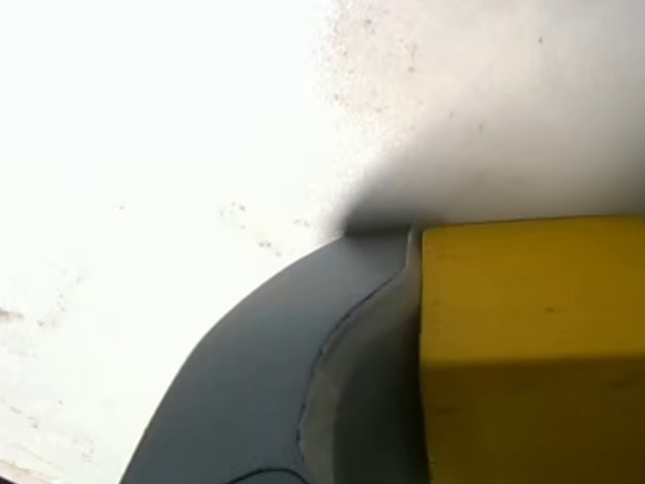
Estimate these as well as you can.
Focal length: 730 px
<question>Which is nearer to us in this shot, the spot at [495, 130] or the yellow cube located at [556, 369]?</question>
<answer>the yellow cube located at [556, 369]</answer>
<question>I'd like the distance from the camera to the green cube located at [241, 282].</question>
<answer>no green cube visible</answer>
